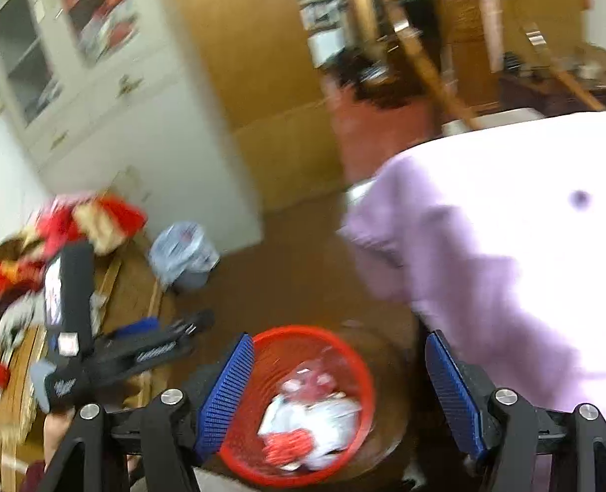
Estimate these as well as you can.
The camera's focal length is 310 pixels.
line length the spot at (423, 2) to the spot at (139, 235) (inches): 142.5
farthest of the spot at (309, 483) and the spot at (261, 129): spot at (261, 129)
distance camera to the spot at (423, 2) (inches): 97.1
the spot at (139, 235) z distance from camera (inches): 46.9
viewer distance to the spot at (360, 142) (inches): 88.9
